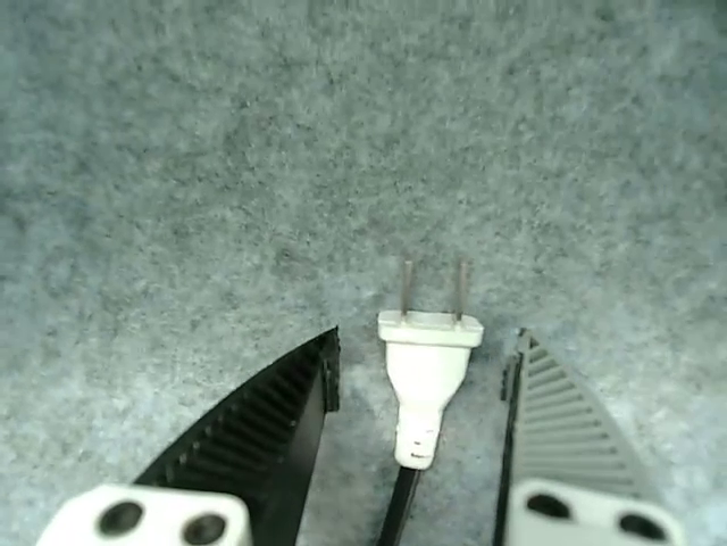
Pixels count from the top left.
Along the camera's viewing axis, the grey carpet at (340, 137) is 118 millimeters out.
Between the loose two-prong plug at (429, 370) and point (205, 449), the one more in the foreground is point (205, 449).
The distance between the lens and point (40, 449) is 135 millimeters.
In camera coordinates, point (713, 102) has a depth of 115 millimeters.
